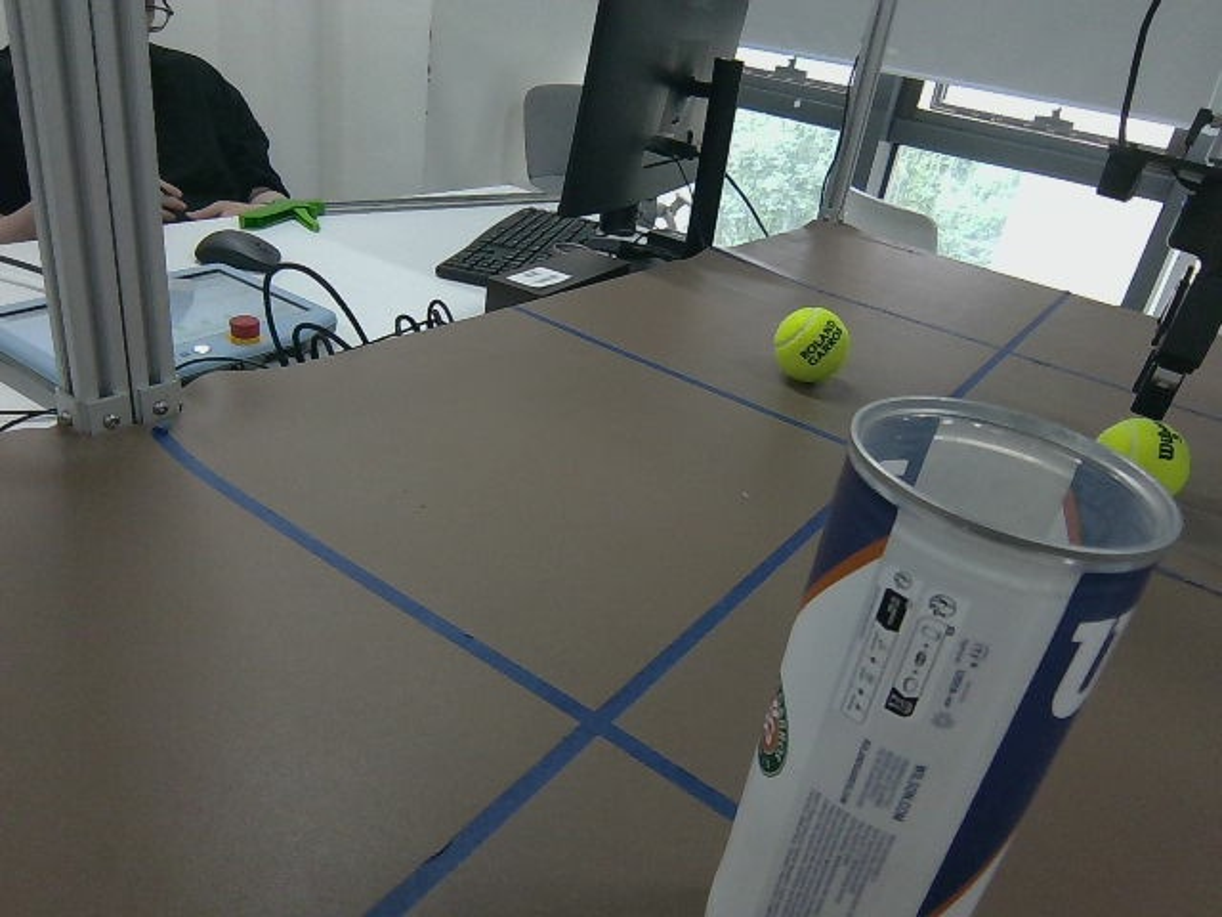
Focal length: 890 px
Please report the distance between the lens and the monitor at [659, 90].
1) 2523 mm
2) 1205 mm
2)

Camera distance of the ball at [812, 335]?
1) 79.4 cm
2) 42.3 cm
1)

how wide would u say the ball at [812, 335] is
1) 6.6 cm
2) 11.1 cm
1)

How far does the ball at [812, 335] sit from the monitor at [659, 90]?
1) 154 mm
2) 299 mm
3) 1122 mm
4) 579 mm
4)

